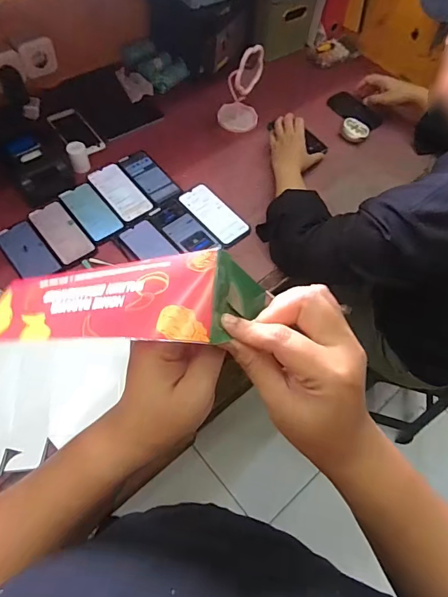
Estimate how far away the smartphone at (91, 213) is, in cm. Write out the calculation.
Edge pixels: (70, 190), (109, 237)
Real size parallel to the image plane ≈ 12.9 cm
Apparent size = √((109 - 70)² + (237 - 190)²) = 61 px
Focal length ≈ 410 px
Depth = focal length × real size / apparent size = 410 × 12.9 / 61 = 86.7 cm
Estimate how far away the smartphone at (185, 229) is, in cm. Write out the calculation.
Edge pixels: (172, 200), (219, 247)
Real size parallel to the image plane ≈ 14.1 cm
Apparent size = √((219 - 172)² + (247 - 200)²) = 66 px
Depth = focal length × real size / apparent size = 410 × 14.1 / 66 = 87.6 cm
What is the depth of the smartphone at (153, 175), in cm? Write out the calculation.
Edge pixels: (128, 156), (169, 199)
Real size parallel to the image plane ≈ 13.5 cm
Apparent size = √((169 - 128)² + (199 - 156)²) = 59 px
Depth = focal length × real size / apparent size = 410 × 13.5 / 59 = 93.8 cm
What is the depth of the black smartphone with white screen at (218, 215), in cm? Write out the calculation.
Edge pixels: (190, 190), (240, 239)
Real size parallel to the image plane ≈ 15.3 cm
Apparent size = √((240 - 190)² + (239 - 190)²) = 70 px
Depth = focal length × real size / apparent size = 410 × 15.3 / 70 = 89.6 cm
